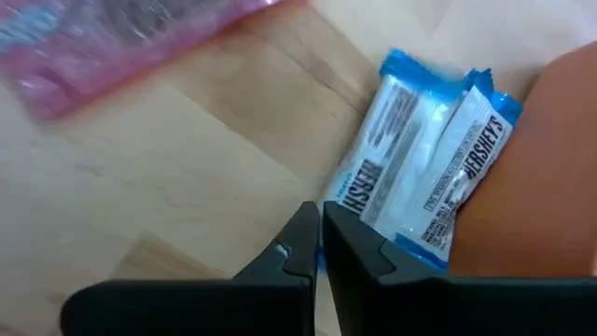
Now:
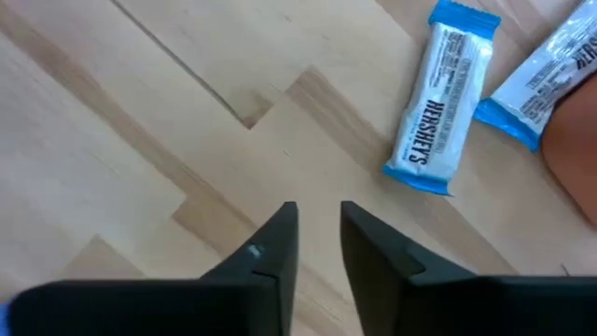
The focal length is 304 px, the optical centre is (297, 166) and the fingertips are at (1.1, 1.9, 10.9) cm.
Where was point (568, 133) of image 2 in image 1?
[470, 249]
